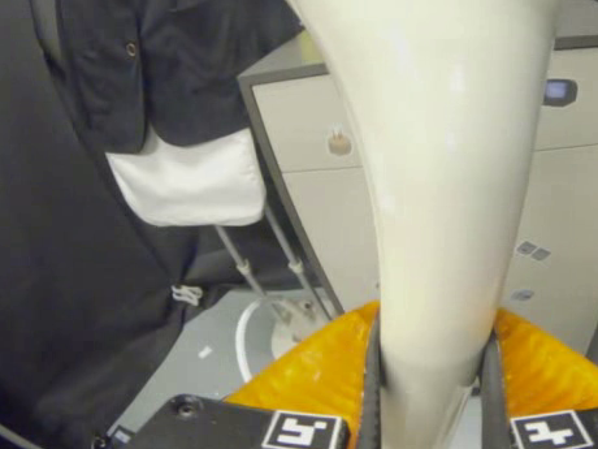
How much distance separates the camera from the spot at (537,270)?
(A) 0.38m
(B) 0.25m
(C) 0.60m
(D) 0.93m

(C)

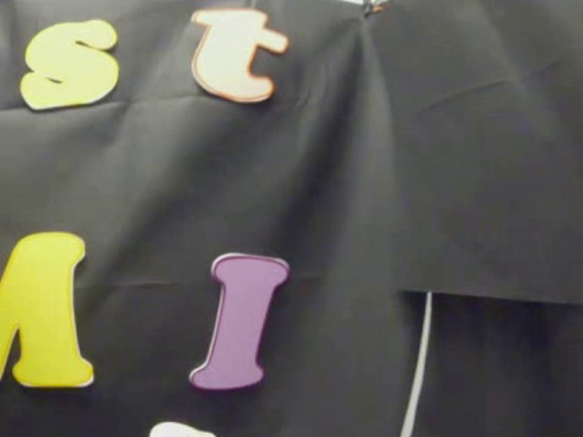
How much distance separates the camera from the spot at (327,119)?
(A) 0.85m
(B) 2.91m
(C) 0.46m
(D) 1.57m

(A)

